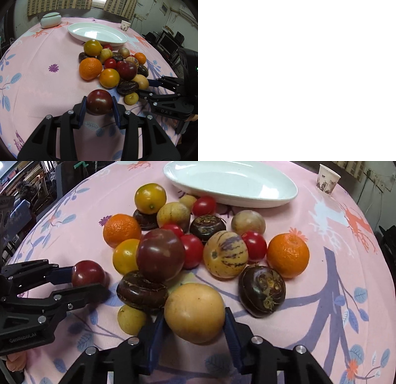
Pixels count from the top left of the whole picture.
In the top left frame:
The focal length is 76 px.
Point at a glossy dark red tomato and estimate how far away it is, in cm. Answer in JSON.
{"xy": [99, 102], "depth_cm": 9.6}
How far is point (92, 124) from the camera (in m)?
0.101
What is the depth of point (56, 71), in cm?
14.6
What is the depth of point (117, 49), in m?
0.259
